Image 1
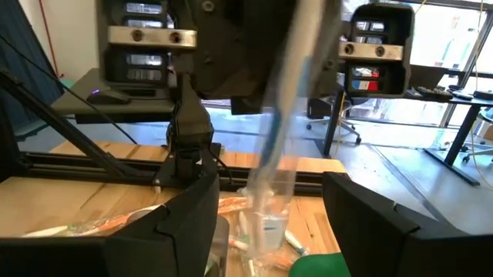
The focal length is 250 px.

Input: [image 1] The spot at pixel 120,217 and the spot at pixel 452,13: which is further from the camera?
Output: the spot at pixel 452,13
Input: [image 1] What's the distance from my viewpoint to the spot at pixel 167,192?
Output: 0.522 m
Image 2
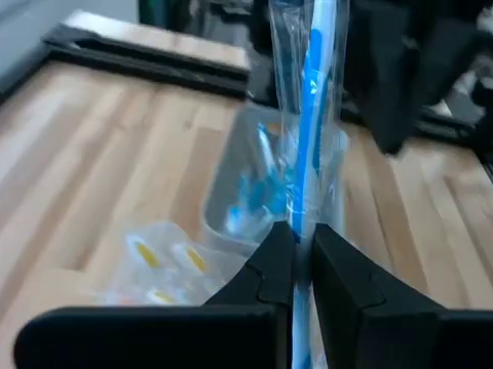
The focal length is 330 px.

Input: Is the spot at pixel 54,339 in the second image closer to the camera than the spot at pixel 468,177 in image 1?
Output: yes
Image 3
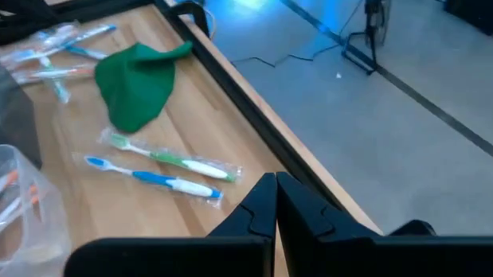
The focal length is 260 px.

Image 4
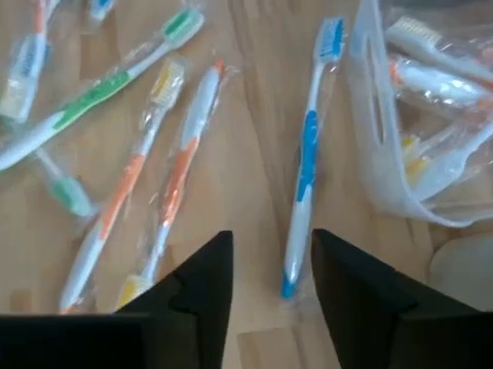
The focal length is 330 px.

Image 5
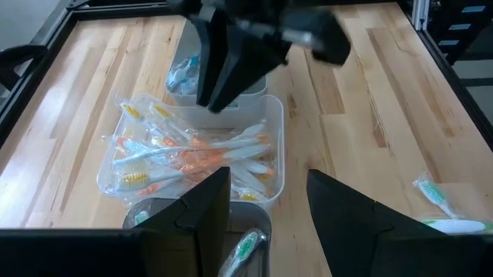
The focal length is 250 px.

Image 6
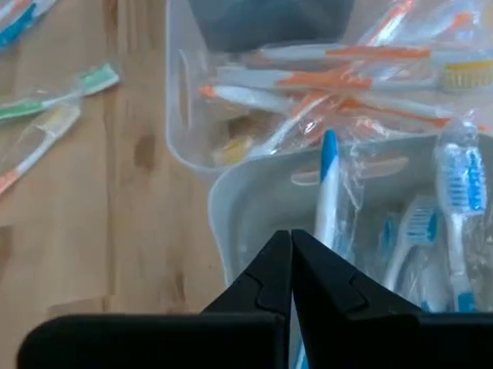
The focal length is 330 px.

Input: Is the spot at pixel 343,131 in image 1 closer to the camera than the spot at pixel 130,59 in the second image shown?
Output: no
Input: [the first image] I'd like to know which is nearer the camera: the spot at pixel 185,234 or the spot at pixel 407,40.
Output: the spot at pixel 185,234
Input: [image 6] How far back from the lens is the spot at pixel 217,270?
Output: 0.208 m
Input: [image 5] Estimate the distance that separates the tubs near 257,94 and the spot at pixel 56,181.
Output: 0.312 m
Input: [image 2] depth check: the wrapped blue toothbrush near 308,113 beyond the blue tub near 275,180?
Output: no
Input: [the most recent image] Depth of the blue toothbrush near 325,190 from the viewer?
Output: 0.132 m
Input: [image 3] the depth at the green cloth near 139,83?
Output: 0.384 m
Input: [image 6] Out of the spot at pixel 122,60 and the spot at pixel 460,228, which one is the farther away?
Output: the spot at pixel 122,60
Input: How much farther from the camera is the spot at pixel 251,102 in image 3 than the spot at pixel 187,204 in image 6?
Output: 0.160 m
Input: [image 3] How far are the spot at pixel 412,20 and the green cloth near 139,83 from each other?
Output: 2.534 m
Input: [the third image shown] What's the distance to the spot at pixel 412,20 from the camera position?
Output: 2.131 m
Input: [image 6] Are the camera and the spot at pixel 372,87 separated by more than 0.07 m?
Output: yes
